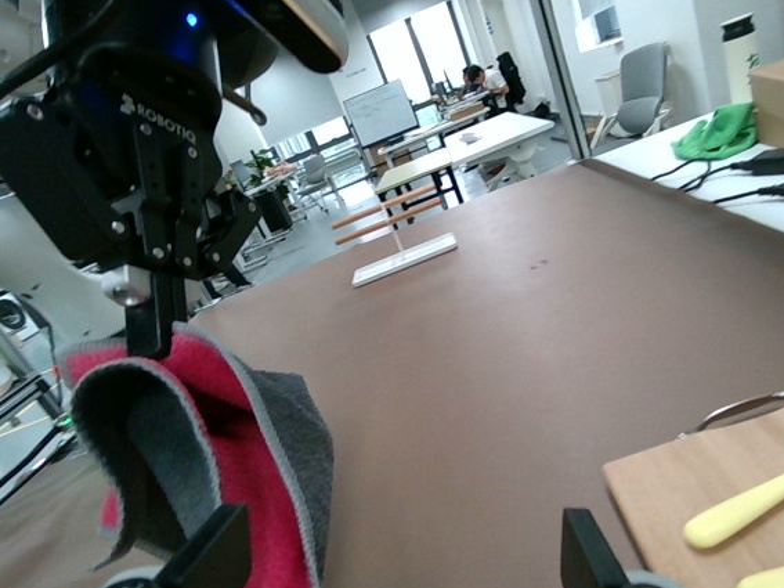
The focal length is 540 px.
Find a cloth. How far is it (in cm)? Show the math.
Location: (726, 134)
Edges: (685, 136), (754, 128)
Size in pixels = √((754 - 685)² + (136 - 128)²) = 69 px
Actual size ≈ 13.9 cm
Distance from the camera = focal length × actual size / size in pixels = 540 × 13.9 / 69 = 108.8 cm
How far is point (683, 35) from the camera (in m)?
2.575
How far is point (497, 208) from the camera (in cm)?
132.1
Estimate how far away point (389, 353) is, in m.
0.775
